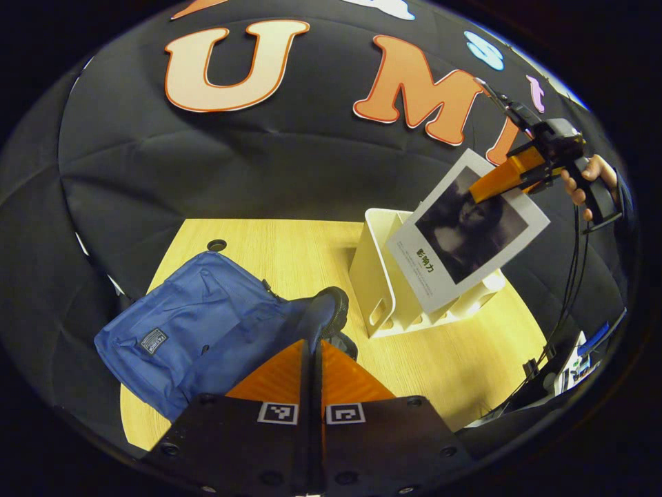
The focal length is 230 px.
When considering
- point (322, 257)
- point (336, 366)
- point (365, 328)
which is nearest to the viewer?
point (336, 366)

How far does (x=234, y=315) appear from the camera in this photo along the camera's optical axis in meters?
0.31

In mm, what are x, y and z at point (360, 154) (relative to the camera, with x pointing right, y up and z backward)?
(87, 287, -546)

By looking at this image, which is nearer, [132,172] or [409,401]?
[409,401]

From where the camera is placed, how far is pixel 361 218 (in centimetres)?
74.7

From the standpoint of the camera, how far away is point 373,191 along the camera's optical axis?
659 millimetres

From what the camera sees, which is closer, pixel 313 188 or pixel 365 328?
pixel 365 328

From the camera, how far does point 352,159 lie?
55.6cm

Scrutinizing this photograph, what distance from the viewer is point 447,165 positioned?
0.58 meters

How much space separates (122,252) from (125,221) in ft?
0.45

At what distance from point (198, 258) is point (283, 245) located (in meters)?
0.28

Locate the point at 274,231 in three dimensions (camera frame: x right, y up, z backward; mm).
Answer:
(-168, 58, -644)

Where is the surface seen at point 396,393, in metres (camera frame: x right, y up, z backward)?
(0.133, -0.302, -0.316)

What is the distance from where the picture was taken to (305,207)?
2.189 feet

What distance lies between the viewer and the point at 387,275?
387 mm

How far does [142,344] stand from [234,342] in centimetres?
15.1

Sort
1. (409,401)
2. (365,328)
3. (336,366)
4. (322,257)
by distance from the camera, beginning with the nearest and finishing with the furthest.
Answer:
(409,401)
(336,366)
(365,328)
(322,257)

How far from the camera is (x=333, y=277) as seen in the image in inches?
21.60

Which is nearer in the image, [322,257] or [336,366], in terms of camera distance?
[336,366]

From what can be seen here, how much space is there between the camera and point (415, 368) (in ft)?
1.20

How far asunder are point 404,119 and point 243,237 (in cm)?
58.7

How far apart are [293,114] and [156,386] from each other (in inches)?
25.27

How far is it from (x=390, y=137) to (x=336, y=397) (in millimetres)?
619
